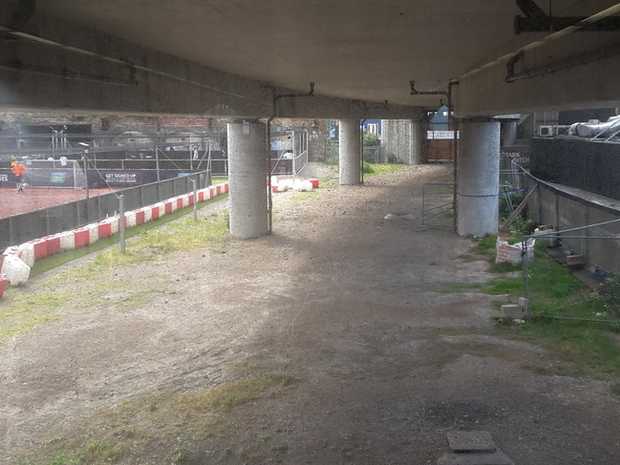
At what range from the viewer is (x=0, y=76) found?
7283 mm

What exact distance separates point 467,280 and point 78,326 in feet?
24.8

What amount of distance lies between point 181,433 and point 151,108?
5.98 m

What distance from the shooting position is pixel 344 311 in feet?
39.0

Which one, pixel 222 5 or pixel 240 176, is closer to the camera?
pixel 222 5

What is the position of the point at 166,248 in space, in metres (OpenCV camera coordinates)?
(-3.72, 0.42, 18.09)

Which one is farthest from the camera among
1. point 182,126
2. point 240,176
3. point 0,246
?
point 182,126

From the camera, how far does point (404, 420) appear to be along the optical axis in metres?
7.23

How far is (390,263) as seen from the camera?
16056 millimetres

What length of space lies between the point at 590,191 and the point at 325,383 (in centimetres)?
2532

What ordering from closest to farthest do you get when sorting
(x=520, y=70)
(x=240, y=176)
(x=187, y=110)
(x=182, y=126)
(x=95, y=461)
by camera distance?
(x=95, y=461) < (x=520, y=70) < (x=187, y=110) < (x=240, y=176) < (x=182, y=126)

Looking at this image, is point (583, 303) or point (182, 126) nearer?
point (583, 303)

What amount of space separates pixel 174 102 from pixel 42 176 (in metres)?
21.4

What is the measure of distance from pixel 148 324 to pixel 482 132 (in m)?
11.4

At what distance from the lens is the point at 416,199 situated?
29.6m

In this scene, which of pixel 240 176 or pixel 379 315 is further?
pixel 240 176

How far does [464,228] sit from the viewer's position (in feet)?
63.4

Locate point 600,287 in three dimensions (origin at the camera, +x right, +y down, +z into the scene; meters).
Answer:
(5.10, 0.97, 11.98)

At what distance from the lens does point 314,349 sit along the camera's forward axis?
32.2ft

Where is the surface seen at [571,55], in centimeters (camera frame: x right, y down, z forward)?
(308, -208, 803)

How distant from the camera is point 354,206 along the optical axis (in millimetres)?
27362

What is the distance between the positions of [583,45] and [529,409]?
4072 millimetres

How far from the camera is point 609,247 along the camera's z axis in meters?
12.5
